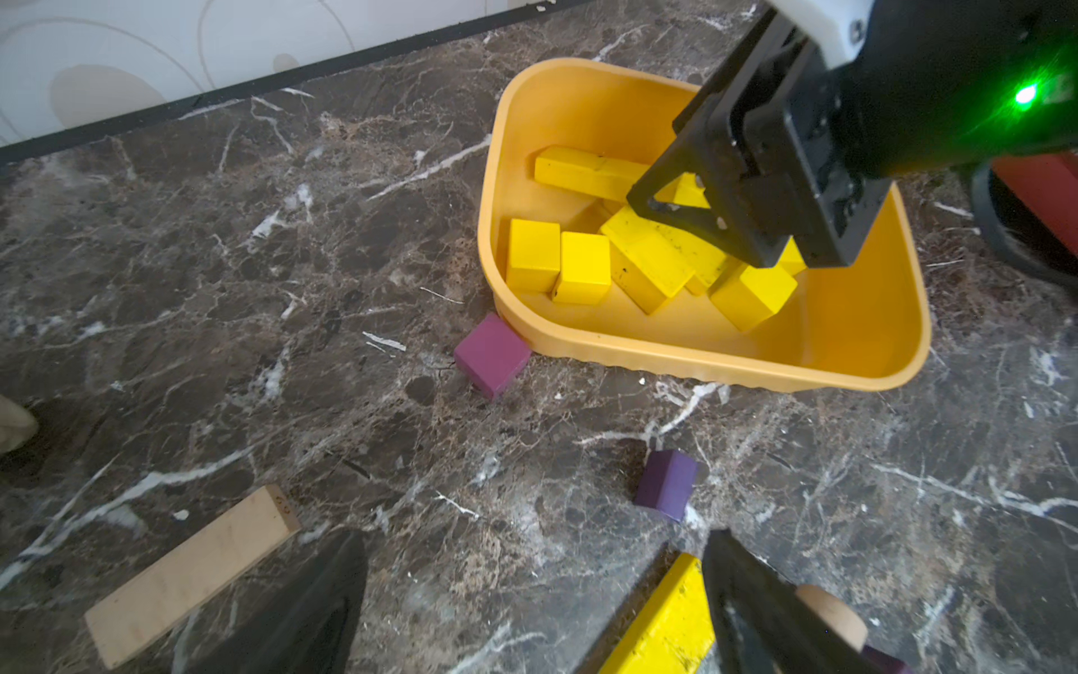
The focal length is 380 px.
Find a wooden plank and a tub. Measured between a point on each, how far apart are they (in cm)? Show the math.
Wooden plank: pixel (192, 574), depth ≈ 16.3 cm
Tub: pixel (728, 363), depth ≈ 17.3 cm
Offset in the image plane ≈ 25.1 cm
Depth offset = 17.3 − 16.3 = 1.0 cm
Distance = √(offset in the image plane² + depth offset²) = √(25.1² + 1.0²) = 25.1 cm
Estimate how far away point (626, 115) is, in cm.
24.1
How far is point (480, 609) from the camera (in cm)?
18.8
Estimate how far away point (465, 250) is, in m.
0.24
